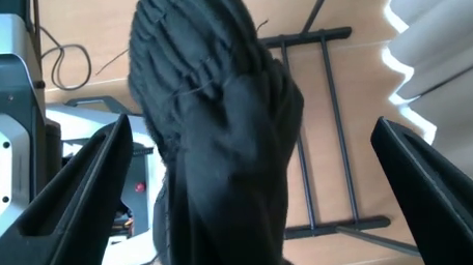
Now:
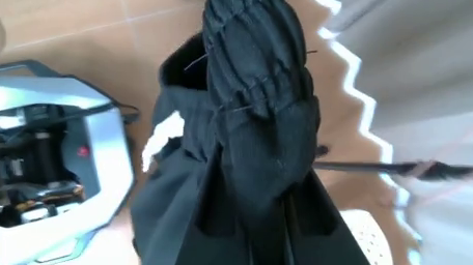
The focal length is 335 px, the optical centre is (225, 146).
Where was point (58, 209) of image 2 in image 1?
[108, 240]
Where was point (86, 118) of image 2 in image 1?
[148, 156]
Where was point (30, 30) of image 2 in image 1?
[113, 69]
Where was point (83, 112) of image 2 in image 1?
[146, 150]
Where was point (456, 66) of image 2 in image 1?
out of view
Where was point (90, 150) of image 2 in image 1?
[147, 187]
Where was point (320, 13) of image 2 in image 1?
[391, 78]
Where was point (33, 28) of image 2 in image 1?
[116, 68]
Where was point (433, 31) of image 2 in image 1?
out of view
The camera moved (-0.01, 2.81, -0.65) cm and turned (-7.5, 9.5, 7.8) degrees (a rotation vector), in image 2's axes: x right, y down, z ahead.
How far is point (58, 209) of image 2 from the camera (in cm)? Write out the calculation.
In image 1: (108, 240)
Lens distortion: small
Corrected for the turn = (108, 240) rotated by (7.5, -9.5, -7.8) degrees = (58, 218)
Parallax in y = 218 - 209 = 9 px, too small to triangulate
Estimated depth ≈ 104.7 cm
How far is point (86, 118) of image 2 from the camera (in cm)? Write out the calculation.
In image 1: (148, 156)
Lens distortion: small
Corrected for the turn = (148, 156) rotated by (7.5, -9.5, -7.8) degrees = (86, 126)
Parallax in y = 126 - 118 = 8 px, too small to triangulate
Estimated depth ≈ 99.7 cm
